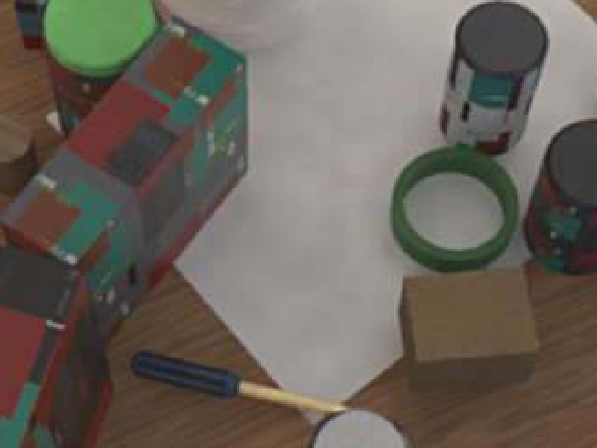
the cylinder at (8, 152) vs the box at (17, 419) nearer: box
the point at (41, 428) vs the point at (417, 249) nearer: point at (41, 428)
true distance the screwdriver at (218, 383) to the point at (238, 306) (m): 0.07
the screwdriver at (218, 383) depth value (m): 1.19
